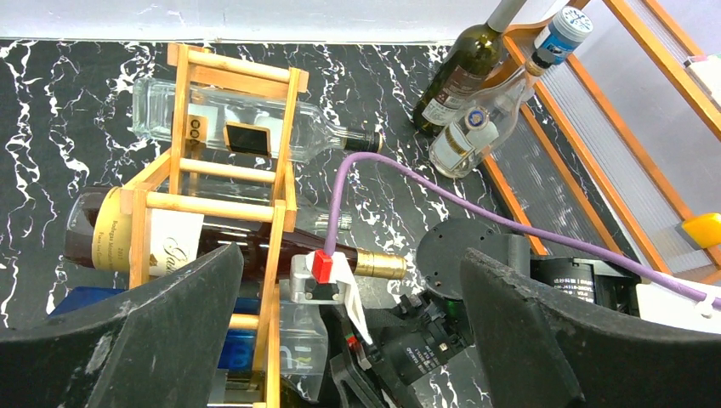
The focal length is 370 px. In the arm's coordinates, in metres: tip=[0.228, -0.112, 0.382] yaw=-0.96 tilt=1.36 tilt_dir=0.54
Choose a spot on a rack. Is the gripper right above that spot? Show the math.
Rack: pixel (244, 76)
Going straight down, the gripper lands at: (265, 348)
Gap right in the image ≈ -0.065 m
Gap up in the image ≈ 0.230 m
Image right, in the arm's axes = (cos(yaw), sin(yaw)) = (cos(-0.96), sin(-0.96)) = (0.574, -0.819)
Image up, in the arm's axes = (-sin(yaw), cos(yaw)) = (0.819, 0.574)
Move = gap right × image right + gap up × image up = -0.065 × (0.574, -0.819) + 0.230 × (0.819, 0.574) = (0.151, 0.185) m
Target = tip + move = (0.228, -0.112) + (0.151, 0.185) = (0.379, 0.073) m
Distance to move = √(0.151² + 0.185²) = 0.239 m
Lined up (within 0.02 m)? 0.239 ≥ 0.02, so no
